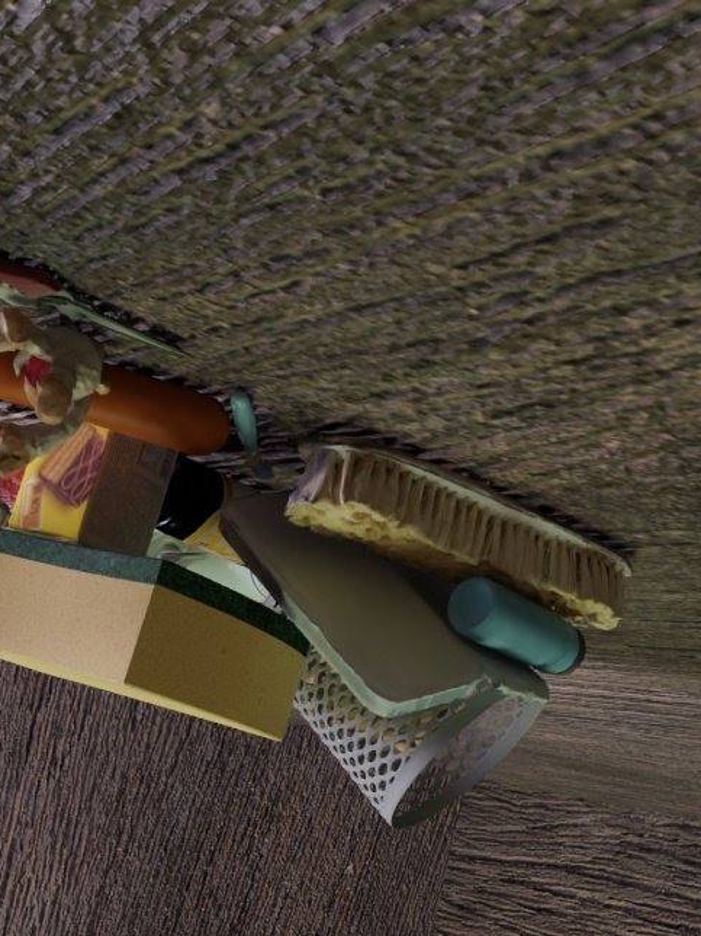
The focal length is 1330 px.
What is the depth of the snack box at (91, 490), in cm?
89.5
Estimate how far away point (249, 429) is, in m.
0.855
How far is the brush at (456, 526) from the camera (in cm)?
87.5
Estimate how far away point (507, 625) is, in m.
0.862
